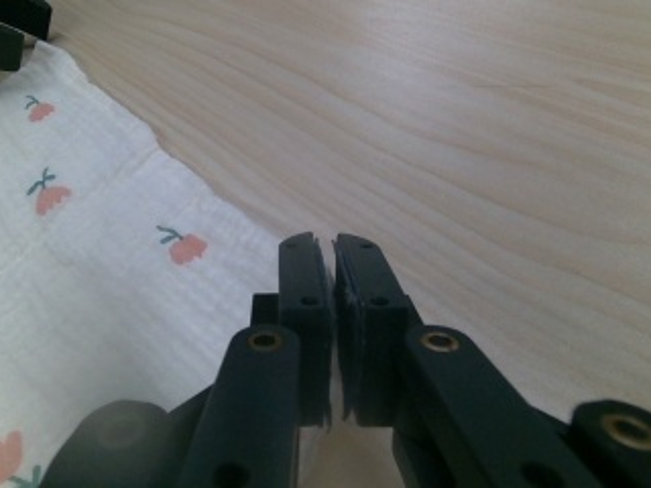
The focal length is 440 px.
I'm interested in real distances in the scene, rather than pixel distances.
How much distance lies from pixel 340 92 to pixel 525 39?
0.083 meters

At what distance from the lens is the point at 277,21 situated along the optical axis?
240 mm

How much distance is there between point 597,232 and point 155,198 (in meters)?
0.162

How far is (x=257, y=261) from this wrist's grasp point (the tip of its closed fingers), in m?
0.051

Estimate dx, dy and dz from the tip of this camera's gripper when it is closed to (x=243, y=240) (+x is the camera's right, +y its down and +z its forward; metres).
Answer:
(-0.030, -0.008, 0.051)

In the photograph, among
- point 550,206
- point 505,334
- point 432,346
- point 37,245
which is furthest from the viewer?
point 37,245

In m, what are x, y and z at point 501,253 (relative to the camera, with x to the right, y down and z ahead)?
(0.056, 0.003, 0.147)

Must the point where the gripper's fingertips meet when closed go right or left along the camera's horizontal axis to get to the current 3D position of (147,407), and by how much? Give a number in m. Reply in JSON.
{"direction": "left", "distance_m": 0.023}

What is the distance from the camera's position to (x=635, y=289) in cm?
13.5

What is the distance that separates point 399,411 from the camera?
77mm

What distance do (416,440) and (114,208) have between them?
0.523ft

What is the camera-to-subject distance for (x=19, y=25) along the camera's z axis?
25.9cm

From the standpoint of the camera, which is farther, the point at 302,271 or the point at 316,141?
the point at 316,141

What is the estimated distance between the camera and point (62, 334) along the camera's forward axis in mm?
152

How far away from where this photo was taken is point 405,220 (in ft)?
0.522

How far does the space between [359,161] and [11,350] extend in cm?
14.8

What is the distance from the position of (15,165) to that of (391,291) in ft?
0.708

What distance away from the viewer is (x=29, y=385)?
142 millimetres

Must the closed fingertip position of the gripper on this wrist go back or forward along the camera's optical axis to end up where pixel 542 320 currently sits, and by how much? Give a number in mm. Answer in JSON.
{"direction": "forward", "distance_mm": 22}

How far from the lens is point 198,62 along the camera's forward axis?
0.231 metres

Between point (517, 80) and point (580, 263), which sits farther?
point (517, 80)

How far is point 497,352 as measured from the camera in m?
0.131

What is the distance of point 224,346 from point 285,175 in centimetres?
7.4

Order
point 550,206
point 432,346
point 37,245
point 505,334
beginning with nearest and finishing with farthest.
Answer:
point 432,346, point 505,334, point 550,206, point 37,245

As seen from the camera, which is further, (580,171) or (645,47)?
(645,47)

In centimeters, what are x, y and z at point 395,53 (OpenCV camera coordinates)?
(3.2, -8.9, 20.9)

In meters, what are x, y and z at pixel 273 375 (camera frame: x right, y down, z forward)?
(-0.007, 0.018, 0.061)
